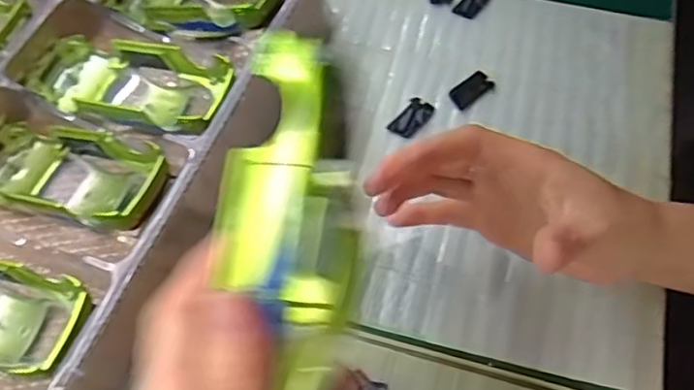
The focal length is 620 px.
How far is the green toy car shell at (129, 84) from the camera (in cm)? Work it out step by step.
Endpoints: (37, 60), (222, 100)
Actual size ≈ 12.1 cm
Size in pixels = √((222 - 37)² + (100 - 60)²) = 189 px
Depth = focal length · actual size / size in pixels = 620 · 12.1 / 189 = 39.7 cm
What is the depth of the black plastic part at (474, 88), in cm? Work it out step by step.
Endpoints: (453, 103), (487, 77)
Actual size ≈ 3.0 cm
Size in pixels = √((487 - 453)² + (103 - 77)²) = 43 px
Depth = focal length · actual size / size in pixels = 620 · 3.0 / 43 = 43.3 cm
